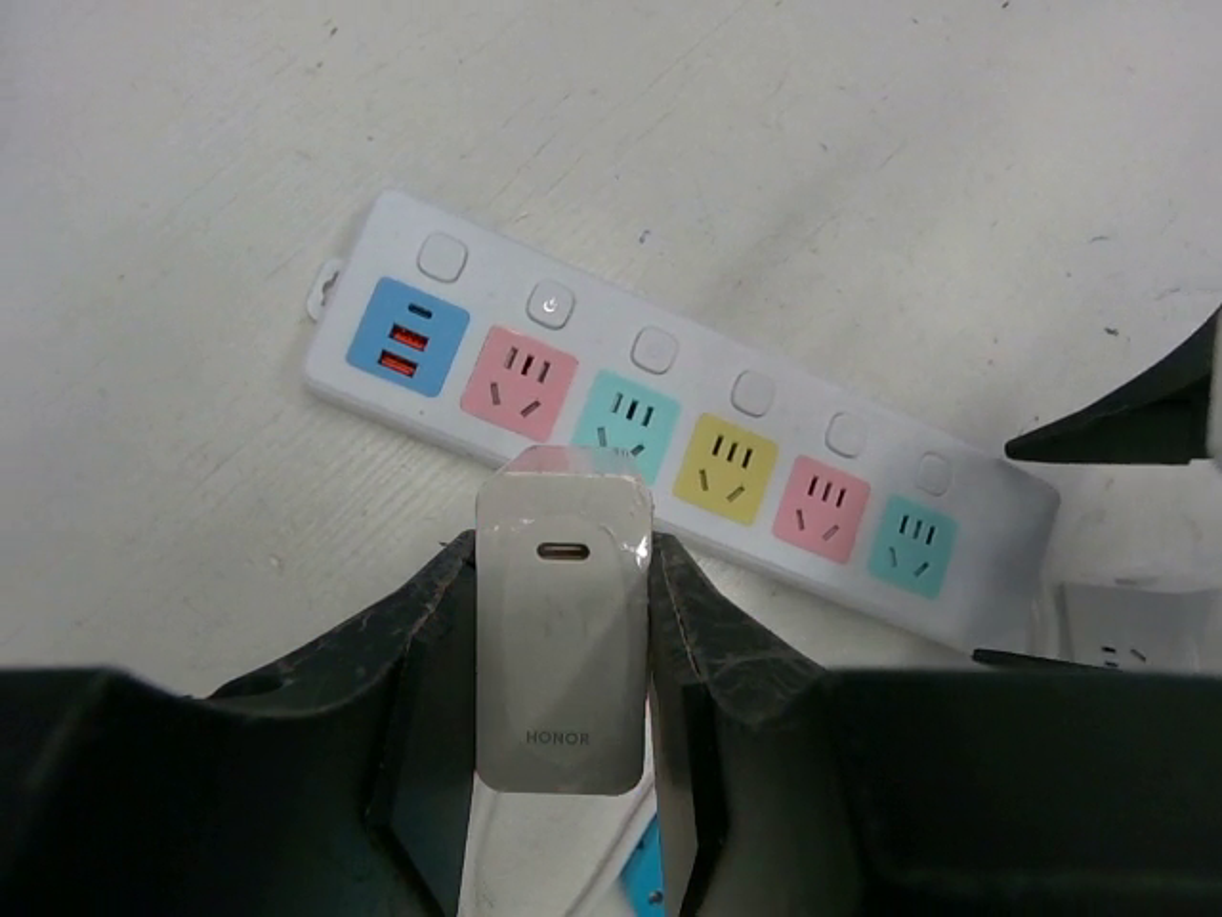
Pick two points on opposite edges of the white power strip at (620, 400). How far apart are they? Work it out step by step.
Real size ≈ 29.7 cm
Opposite edges: (337, 284), (1038, 572)
Size in the image = √((1038 - 337)² + (572 - 284)²) = 758 px
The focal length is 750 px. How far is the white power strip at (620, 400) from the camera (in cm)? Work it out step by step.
Depth = focal length · real size / size in the image = 750 · 29.7 / 758 = 29.4 cm
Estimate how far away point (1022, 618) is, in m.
0.305
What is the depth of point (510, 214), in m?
0.305
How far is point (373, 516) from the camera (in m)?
0.286
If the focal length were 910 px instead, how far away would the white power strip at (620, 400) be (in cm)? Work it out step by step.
Depth = focal length · real size / size in the image = 910 · 29.7 / 758 = 35.7 cm
